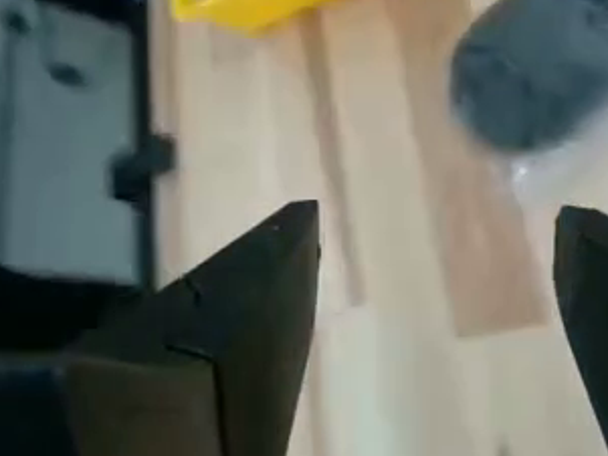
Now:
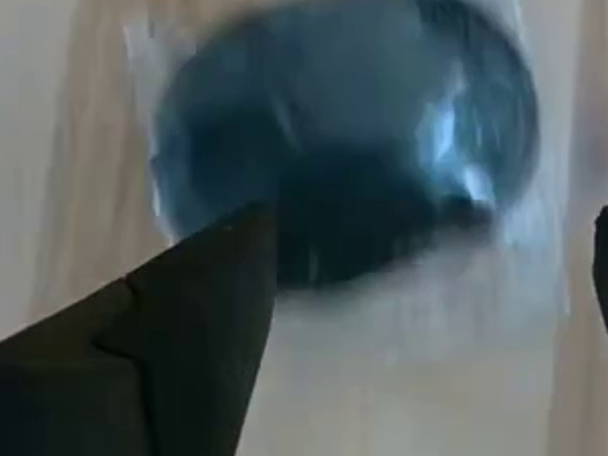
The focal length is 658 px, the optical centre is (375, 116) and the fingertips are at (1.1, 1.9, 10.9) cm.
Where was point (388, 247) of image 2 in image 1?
[571, 114]
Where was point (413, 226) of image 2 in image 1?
[583, 97]
